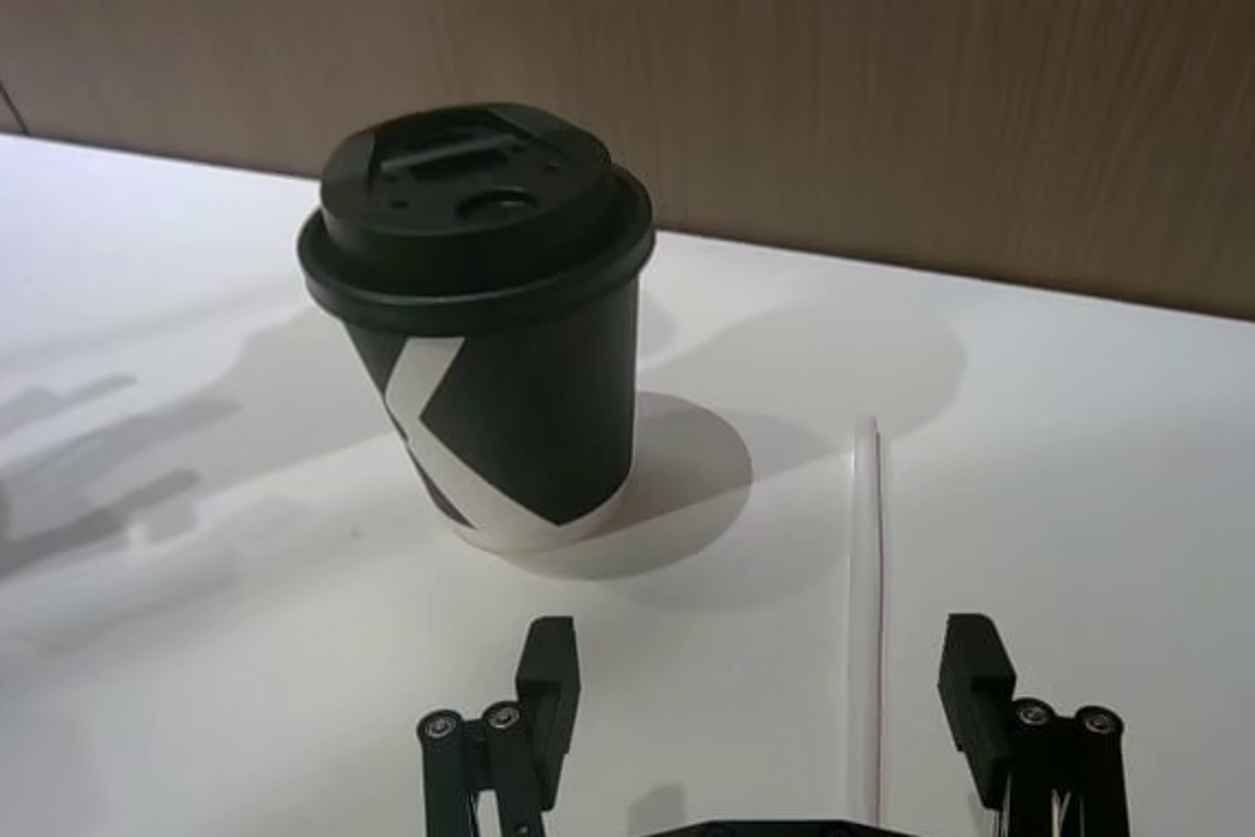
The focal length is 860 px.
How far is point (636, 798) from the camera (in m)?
0.209
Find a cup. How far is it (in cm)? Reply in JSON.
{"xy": [474, 246], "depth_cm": 19.0}
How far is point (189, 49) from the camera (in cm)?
44.7
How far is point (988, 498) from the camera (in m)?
0.281
